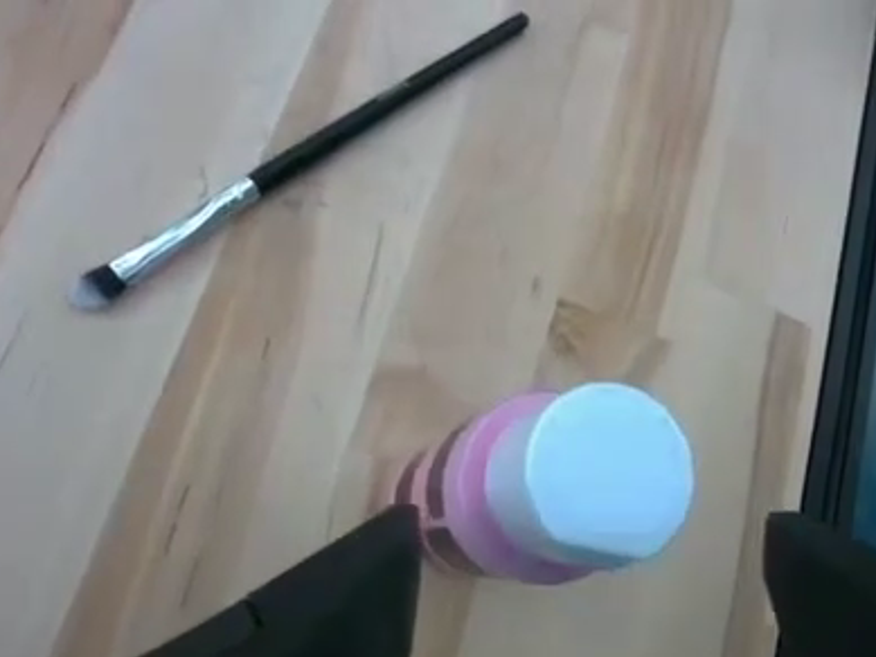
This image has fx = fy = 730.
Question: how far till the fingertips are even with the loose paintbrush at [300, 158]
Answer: Roughly 11 centimetres

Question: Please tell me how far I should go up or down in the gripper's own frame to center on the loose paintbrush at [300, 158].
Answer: 5 centimetres up

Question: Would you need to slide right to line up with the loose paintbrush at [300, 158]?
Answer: No

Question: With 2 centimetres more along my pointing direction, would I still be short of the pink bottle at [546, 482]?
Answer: No

